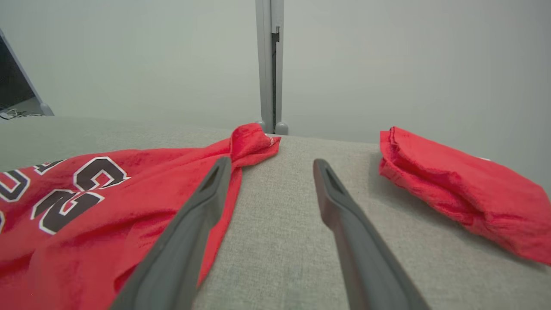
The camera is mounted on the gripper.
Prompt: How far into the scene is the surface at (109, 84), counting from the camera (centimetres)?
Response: Approximately 70.5 centimetres.

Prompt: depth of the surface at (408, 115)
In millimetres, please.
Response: Somewhere near 533 millimetres.

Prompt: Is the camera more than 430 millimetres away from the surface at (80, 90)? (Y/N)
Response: Y

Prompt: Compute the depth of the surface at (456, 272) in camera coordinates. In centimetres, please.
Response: Approximately 16.3 centimetres.

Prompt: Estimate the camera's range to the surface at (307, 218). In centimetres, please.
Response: 20.5 centimetres from the camera.

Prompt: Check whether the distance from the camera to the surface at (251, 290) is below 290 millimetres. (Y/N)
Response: Y

